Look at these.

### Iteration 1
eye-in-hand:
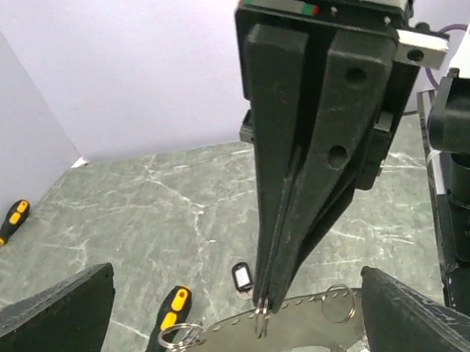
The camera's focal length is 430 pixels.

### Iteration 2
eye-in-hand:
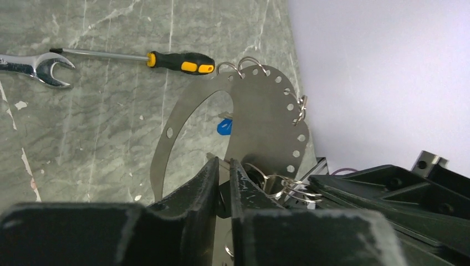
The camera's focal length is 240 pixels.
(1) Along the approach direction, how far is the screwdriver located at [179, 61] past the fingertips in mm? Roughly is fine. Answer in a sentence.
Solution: The forward distance from the fingertips along the tool axis to the screwdriver located at [179, 61] is 190 millimetres.

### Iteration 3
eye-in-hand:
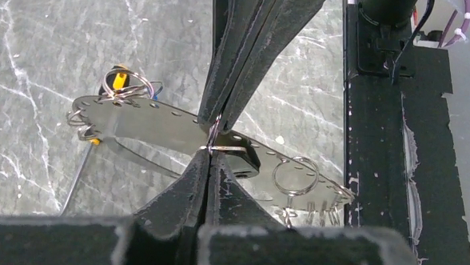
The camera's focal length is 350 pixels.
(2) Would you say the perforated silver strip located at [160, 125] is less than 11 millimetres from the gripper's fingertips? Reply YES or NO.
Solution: NO

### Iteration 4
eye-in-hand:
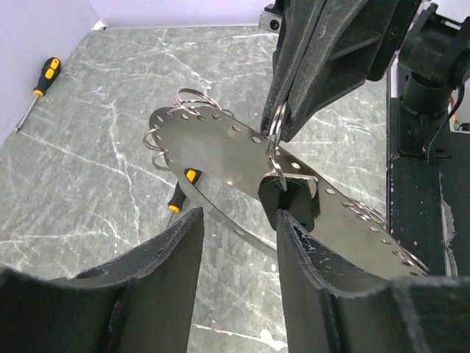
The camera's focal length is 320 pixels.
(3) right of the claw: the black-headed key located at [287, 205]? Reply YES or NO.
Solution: YES
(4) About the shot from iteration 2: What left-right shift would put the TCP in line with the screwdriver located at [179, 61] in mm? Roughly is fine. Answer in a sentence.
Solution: Measured left/right from the fingertips, the screwdriver located at [179, 61] sits 67 millimetres to the left.
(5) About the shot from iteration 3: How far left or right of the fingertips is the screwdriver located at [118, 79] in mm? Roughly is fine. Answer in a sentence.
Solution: Relative to the jaws, the side-to-side position of the screwdriver located at [118, 79] is 128 millimetres to the left.
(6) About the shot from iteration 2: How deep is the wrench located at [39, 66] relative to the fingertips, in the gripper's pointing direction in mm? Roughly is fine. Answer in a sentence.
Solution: The axial distance from the jaws to the wrench located at [39, 66] is 100 millimetres.
